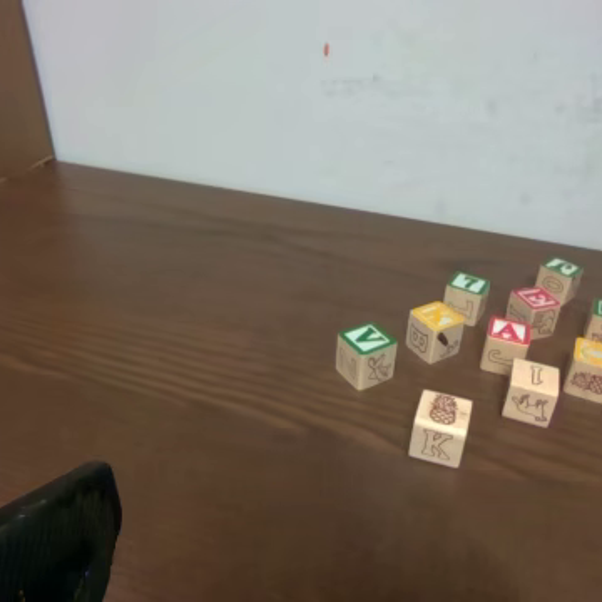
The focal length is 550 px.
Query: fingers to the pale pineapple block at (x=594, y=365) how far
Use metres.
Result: 0.308 m
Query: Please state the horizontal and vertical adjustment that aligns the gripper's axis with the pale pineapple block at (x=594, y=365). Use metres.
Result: right: 0.147 m and down: 0.128 m
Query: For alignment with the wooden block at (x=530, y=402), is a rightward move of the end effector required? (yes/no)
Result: yes
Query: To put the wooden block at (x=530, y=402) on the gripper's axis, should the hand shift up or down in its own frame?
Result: down
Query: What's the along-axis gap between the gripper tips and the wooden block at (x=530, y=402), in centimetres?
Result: 21.1 cm
